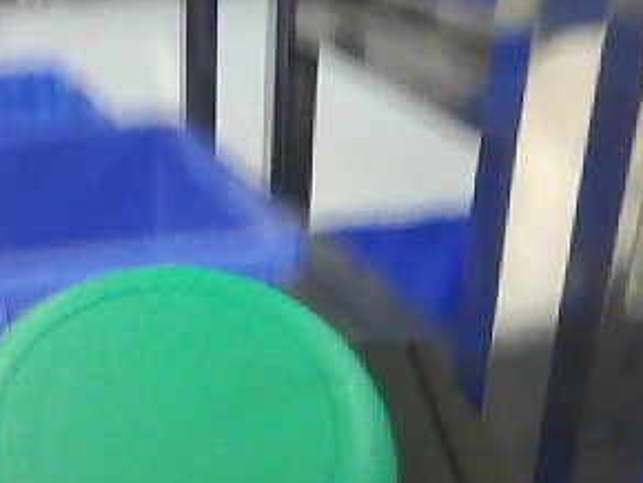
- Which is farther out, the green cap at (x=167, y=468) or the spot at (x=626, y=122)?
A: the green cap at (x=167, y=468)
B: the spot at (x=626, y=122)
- B
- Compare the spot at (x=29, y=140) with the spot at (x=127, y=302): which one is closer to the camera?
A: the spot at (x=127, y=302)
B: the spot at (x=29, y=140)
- A
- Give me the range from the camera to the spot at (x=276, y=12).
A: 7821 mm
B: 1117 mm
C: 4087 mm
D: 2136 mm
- B
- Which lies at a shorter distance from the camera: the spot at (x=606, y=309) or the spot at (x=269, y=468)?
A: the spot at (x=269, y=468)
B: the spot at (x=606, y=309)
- A
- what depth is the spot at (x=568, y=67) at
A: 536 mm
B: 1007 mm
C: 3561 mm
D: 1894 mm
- A
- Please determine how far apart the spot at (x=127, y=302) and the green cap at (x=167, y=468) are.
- 18 mm
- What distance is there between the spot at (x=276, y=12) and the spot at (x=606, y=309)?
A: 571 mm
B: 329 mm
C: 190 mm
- A
